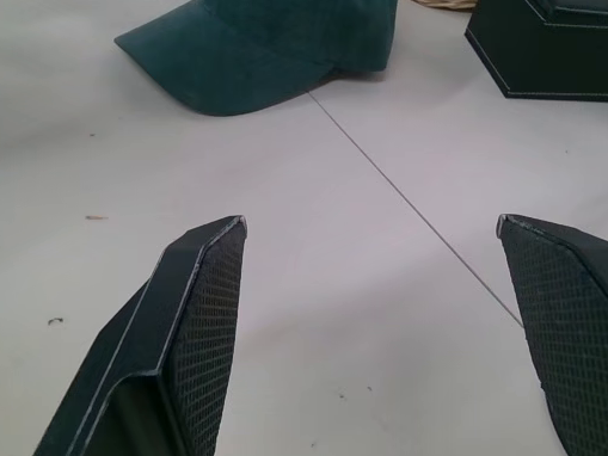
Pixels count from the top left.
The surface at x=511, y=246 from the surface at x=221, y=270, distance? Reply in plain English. Measured in 3D, the distance from the surface at x=511, y=246 to the surface at x=221, y=270 is 6 cm.
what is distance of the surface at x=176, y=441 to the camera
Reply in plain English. The camera depth at the surface at x=176, y=441 is 6 cm.
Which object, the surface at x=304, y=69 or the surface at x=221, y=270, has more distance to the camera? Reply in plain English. Of the surface at x=304, y=69 and the surface at x=221, y=270, the one farther from the camera is the surface at x=304, y=69.
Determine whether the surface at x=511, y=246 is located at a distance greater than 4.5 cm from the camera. Yes
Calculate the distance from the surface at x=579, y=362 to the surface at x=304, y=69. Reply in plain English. The distance from the surface at x=579, y=362 to the surface at x=304, y=69 is 35 cm.
